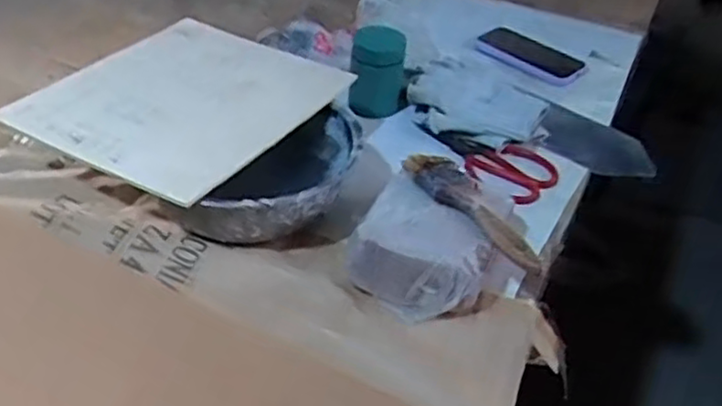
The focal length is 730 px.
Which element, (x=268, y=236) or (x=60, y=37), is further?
(x=60, y=37)

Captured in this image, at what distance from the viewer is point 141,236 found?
26.87 inches

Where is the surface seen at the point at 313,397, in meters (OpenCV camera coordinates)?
(-0.036, 0.147, 0.552)

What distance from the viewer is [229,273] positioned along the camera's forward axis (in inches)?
25.67

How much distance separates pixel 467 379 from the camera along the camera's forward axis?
1.912 ft

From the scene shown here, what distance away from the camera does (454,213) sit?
0.64 m

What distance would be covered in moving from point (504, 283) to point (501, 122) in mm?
247

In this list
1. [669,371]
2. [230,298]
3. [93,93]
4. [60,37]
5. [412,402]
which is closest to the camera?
[412,402]

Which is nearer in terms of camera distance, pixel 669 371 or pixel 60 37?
pixel 60 37

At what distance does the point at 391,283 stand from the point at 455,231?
7.0 cm

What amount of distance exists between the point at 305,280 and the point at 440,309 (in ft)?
0.41

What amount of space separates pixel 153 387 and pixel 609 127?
0.60 m

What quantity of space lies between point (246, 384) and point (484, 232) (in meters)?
0.23

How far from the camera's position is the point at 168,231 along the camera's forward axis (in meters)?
0.68

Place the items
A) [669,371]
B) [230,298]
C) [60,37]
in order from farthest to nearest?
[669,371], [60,37], [230,298]

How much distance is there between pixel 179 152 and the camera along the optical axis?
0.67 meters

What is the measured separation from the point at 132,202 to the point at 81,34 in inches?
17.88

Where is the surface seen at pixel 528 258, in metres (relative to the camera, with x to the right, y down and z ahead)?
(0.134, 0.044, 0.584)

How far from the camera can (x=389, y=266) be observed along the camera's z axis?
60.7 centimetres

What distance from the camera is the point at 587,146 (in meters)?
0.83

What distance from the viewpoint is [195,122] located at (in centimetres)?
72.7

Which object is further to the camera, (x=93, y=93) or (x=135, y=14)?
(x=135, y=14)

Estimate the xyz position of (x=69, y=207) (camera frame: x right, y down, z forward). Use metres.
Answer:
(-0.287, 0.004, 0.721)
